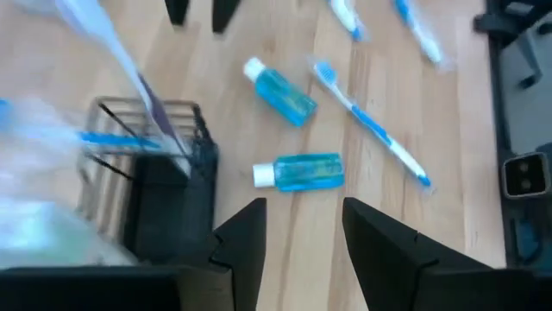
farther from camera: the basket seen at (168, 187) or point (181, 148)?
the basket seen at (168, 187)
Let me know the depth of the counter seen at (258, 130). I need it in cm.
30.3 centimeters
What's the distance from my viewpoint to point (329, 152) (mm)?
303 millimeters
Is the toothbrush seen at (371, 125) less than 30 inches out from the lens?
yes
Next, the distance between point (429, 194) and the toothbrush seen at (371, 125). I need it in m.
0.097 meters
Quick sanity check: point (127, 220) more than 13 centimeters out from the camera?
yes
